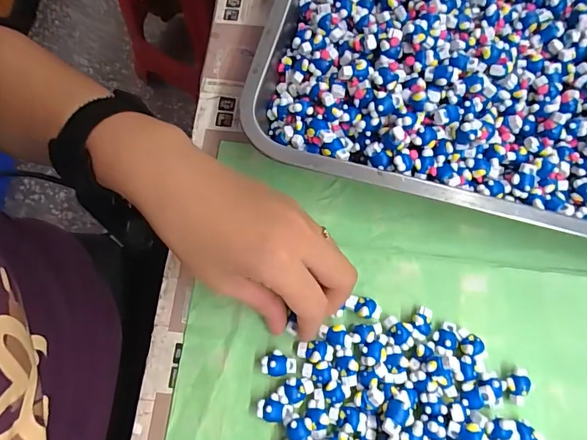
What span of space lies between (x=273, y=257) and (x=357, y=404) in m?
0.11

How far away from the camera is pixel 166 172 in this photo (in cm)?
23.0

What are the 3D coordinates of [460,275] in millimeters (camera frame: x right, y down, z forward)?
(114, 38, 286)

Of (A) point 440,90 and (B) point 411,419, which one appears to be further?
(A) point 440,90

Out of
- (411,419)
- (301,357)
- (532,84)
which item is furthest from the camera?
(532,84)

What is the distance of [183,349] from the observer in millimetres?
269

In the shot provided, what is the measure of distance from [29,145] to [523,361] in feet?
1.22

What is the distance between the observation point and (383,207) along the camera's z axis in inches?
11.85

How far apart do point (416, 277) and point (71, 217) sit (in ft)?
1.00

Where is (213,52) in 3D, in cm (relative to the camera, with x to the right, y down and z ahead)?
(-6.7, -14.0, 35.1)

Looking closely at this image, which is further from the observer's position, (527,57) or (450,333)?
(527,57)

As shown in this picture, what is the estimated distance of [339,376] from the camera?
259 mm

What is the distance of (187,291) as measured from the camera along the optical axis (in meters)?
0.28

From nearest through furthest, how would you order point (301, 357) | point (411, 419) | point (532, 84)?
point (411, 419)
point (301, 357)
point (532, 84)

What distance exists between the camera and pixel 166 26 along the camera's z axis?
1418 millimetres

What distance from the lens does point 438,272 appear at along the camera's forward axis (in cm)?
28.7

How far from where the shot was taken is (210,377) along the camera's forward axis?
0.26 m

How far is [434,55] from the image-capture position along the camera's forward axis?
0.28m

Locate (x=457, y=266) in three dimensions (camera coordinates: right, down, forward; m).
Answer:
(0.113, 0.032, 0.289)

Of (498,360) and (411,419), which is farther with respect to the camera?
(498,360)

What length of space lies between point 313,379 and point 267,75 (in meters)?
0.21

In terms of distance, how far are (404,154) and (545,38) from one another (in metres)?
0.15

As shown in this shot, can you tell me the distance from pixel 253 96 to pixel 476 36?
0.16m
